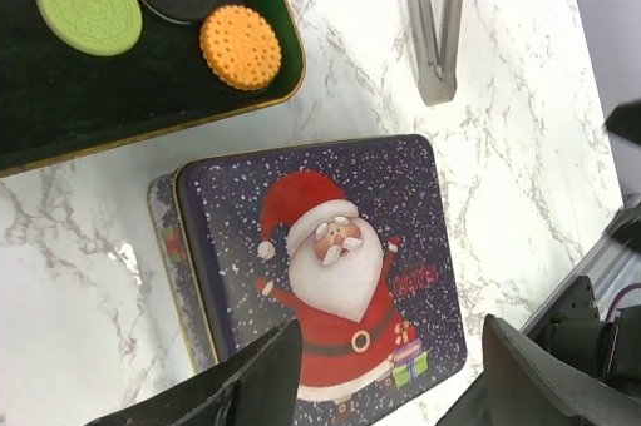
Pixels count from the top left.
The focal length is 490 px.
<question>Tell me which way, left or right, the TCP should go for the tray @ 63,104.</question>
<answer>Left.</answer>
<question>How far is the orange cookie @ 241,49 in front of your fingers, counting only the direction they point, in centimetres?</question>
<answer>20.1 centimetres.</answer>
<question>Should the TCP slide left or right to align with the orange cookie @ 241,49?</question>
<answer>Left.</answer>
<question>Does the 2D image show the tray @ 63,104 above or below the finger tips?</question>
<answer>Above.</answer>
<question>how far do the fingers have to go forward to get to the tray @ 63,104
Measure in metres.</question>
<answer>0.133 metres.</answer>
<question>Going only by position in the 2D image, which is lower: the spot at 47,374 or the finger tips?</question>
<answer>The spot at 47,374.</answer>
